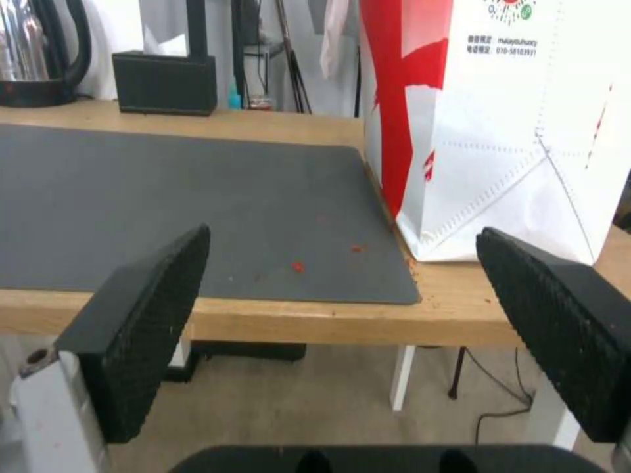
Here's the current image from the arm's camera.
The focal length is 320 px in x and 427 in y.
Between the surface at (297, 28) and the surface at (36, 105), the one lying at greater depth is the surface at (297, 28).
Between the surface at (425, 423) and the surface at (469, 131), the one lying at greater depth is the surface at (425, 423).
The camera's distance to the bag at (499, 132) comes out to 283 mm.
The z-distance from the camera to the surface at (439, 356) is 1463 mm.
